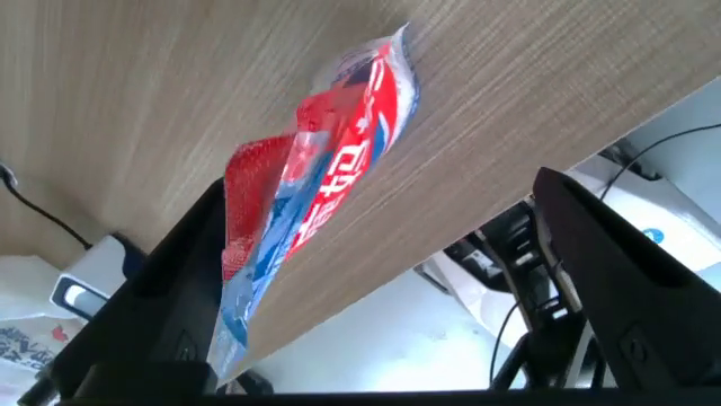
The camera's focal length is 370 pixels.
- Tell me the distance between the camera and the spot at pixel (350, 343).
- 65.8 inches.
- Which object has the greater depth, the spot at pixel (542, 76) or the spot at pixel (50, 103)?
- Looks like the spot at pixel (50, 103).
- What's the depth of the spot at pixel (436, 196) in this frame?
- The depth is 10.8 inches.
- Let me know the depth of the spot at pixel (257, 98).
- Its depth is about 10.7 inches.
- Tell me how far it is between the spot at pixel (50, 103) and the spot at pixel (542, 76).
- Approximately 16.6 inches.
